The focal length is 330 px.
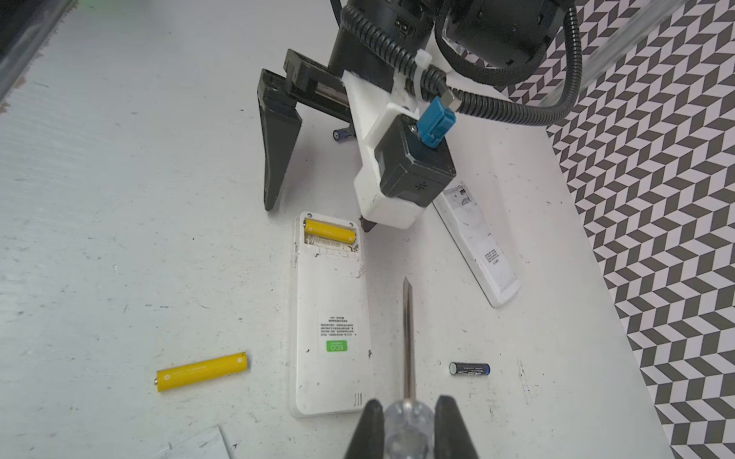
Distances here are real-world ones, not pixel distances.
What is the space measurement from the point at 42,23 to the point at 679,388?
75.7 cm

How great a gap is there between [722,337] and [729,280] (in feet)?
0.24

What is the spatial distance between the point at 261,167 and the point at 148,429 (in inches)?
7.24

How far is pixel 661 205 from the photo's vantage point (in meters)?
0.49

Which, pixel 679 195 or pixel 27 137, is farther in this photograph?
pixel 679 195

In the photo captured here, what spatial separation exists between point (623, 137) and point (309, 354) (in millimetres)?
658

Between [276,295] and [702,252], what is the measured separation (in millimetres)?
577

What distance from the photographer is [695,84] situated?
0.49m

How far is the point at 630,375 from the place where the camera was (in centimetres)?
43.5

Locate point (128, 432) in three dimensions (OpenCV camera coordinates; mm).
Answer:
(-117, 94, 170)

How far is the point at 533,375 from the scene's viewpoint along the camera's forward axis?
336 mm

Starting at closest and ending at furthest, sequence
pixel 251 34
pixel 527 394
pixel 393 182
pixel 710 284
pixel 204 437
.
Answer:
pixel 393 182, pixel 204 437, pixel 527 394, pixel 251 34, pixel 710 284

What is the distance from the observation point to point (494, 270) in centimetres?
35.8

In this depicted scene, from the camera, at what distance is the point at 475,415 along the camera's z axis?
0.28 meters

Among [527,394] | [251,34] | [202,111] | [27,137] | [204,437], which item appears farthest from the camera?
[251,34]

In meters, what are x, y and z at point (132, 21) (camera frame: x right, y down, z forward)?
(-0.192, -0.160, 0.291)

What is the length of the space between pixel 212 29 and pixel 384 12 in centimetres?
22.4

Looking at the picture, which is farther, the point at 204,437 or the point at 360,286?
the point at 360,286

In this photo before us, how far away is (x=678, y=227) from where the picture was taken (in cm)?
46.1

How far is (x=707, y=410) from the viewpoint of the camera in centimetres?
38.6

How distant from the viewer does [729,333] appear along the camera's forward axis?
385 mm

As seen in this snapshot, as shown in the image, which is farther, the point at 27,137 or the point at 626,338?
the point at 626,338

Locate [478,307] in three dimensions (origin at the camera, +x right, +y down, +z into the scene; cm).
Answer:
(12.1, 7.9, 34.2)
